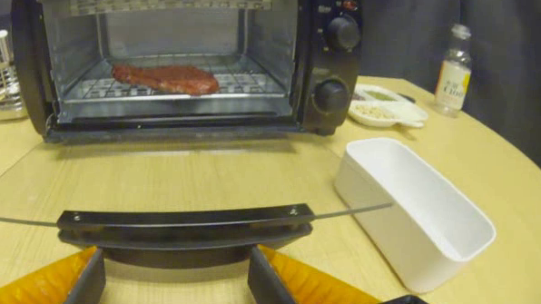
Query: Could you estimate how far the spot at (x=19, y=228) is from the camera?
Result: From the lens, the spot at (x=19, y=228) is about 6 inches away.
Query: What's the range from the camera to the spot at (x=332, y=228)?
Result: The image puts the spot at (x=332, y=228) at a depth of 9 inches.
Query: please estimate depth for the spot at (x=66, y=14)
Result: The estimated depth of the spot at (x=66, y=14) from the camera is 9 inches.
